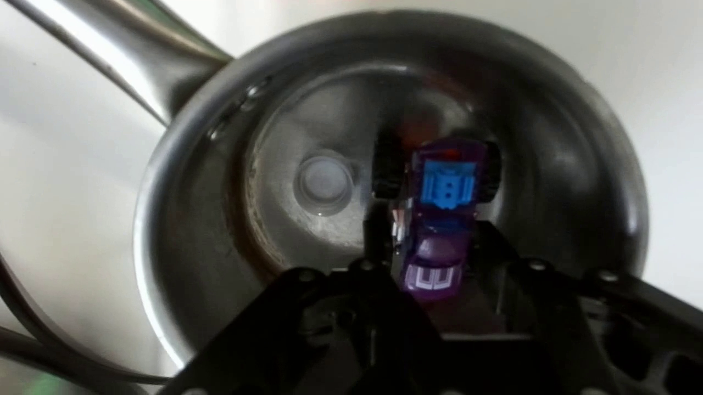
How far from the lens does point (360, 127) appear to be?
7.29 inches

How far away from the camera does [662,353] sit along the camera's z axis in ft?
0.329

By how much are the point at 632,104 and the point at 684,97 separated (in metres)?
0.021

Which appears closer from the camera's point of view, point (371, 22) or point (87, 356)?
point (371, 22)

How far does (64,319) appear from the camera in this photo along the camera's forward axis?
22.7 cm

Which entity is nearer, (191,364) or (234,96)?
(191,364)

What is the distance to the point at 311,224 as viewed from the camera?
0.204 metres

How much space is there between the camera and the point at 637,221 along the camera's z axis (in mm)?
109

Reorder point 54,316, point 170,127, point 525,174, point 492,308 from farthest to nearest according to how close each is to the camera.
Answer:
point 54,316 > point 525,174 > point 492,308 > point 170,127

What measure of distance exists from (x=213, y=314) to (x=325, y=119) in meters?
0.095

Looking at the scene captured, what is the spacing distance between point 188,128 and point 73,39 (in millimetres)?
33

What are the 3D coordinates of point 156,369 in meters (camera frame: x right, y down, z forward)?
(-0.118, 0.102, 0.242)

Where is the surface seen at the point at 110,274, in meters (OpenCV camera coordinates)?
(-0.129, 0.040, 0.216)

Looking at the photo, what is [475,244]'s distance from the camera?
0.159m

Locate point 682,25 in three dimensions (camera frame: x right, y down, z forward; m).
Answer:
(0.134, -0.071, 0.164)

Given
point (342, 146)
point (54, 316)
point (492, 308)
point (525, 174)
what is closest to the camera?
point (492, 308)

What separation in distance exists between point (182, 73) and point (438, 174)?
91mm

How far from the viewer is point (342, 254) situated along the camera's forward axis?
0.210 m

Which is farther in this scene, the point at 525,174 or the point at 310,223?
the point at 310,223

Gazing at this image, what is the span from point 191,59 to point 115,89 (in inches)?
3.72

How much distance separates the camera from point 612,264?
0.120 meters

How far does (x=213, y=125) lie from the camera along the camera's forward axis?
4.74 inches

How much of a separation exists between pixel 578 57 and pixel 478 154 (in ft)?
0.221
